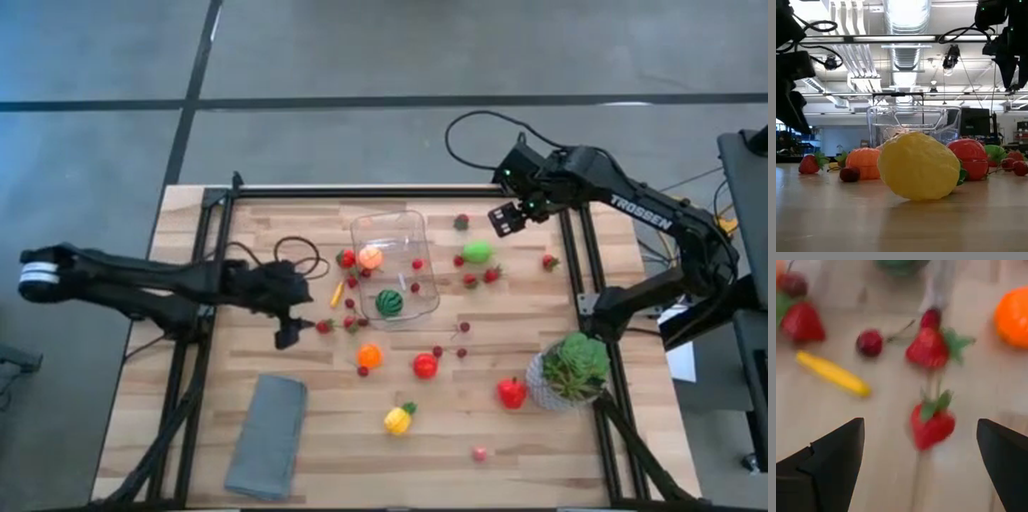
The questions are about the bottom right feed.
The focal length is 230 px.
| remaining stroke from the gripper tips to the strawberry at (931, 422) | 4 centimeters |
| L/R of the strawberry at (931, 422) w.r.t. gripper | right |
